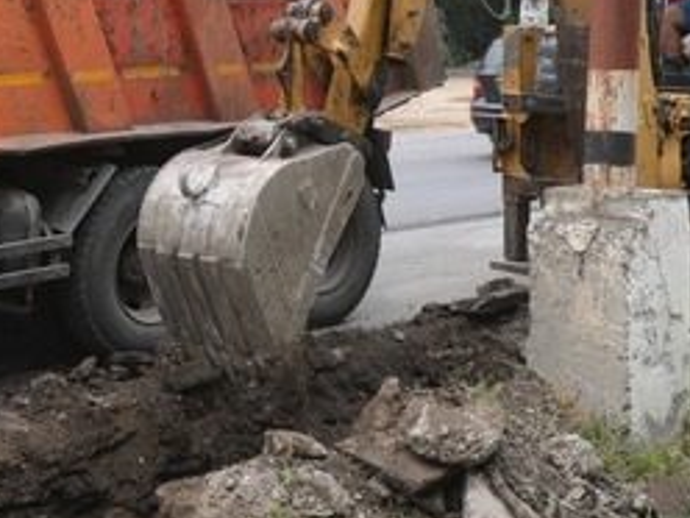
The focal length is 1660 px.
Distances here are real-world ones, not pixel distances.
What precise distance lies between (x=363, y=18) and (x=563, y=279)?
4.36ft

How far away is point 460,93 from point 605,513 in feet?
70.5

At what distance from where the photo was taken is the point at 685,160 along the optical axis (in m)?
8.33

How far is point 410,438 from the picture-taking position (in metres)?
5.50

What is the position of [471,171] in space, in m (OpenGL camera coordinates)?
(1.19, 0.84, -16.13)

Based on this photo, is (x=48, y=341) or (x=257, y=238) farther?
(x=48, y=341)

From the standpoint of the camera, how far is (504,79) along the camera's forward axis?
873 cm

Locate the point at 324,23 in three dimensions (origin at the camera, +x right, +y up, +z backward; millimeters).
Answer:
(-85, 936, -6625)

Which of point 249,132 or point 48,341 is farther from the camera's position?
point 48,341

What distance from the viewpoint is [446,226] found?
485 inches

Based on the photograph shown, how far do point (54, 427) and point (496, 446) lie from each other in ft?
5.84

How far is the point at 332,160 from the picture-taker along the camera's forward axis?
6.19 metres

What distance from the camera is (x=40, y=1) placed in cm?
705

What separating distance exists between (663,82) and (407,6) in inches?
99.4

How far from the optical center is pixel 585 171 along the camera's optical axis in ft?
20.8

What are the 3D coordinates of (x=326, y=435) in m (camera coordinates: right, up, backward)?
(-0.07, -0.66, -6.28)

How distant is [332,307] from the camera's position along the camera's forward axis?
8298 mm

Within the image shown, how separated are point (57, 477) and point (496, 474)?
1.61 metres

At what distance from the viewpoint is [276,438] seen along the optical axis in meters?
5.51

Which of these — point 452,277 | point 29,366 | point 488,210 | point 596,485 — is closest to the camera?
point 596,485

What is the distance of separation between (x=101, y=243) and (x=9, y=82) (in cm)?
86

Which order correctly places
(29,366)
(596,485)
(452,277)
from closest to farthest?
(596,485) → (29,366) → (452,277)

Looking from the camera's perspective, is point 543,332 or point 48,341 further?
point 48,341
